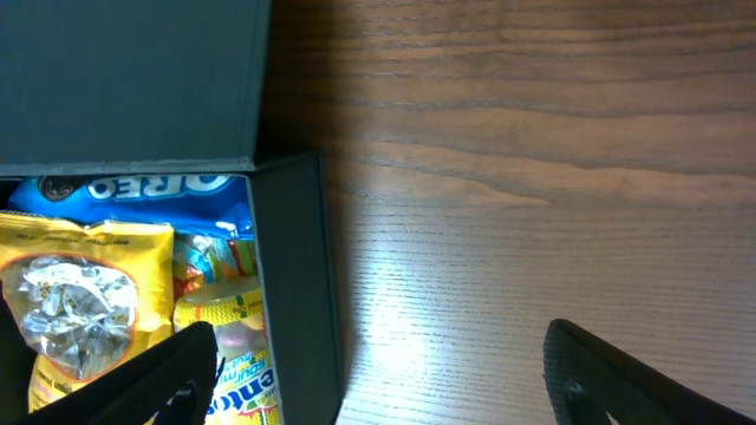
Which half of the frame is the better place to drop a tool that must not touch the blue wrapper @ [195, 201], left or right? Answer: right
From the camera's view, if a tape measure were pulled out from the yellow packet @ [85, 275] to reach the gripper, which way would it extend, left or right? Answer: right
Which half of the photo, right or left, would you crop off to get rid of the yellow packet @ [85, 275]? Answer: left
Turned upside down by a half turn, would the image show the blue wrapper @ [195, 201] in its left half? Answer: no
